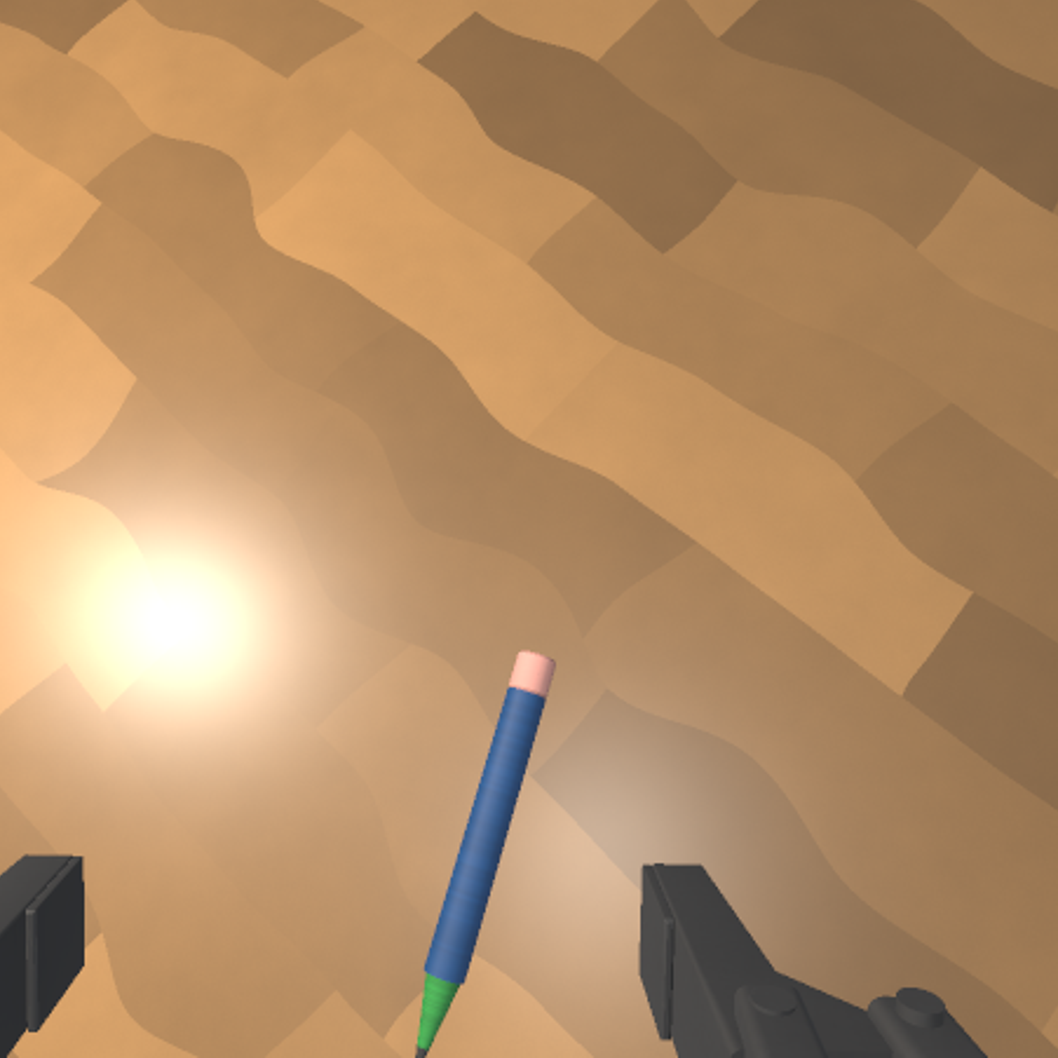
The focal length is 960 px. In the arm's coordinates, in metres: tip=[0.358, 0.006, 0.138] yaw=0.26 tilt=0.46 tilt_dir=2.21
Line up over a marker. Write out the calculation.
Marker: pixel (484, 841)
Going straight down, the gripper lands at: (532, 875)
Error right in the picture ≈ -0.015 m
Error up in the picture ≈ 0.011 m
Picture right, in the arm's axes = (cos(yaw), sin(yaw)) = (cos(0.26), sin(0.26)) = (0.966, 0.257)
Picture up, in the arm's axes = (-sin(yaw), cos(yaw)) = (-0.257, 0.966)
Move = error right · picture right + error up · picture up = -0.015 · (0.966, 0.257) + 0.011 · (-0.257, 0.966) = (-0.017, 0.007) m
New position = tip + move = (0.358, 0.006) + (-0.017, 0.007) = (0.341, 0.013) m
Length of the move = √((-0.017)² + 0.007²) = 0.018 m
Lined up before moving (within 0.02 m)? 0.018 < 0.02, so yes
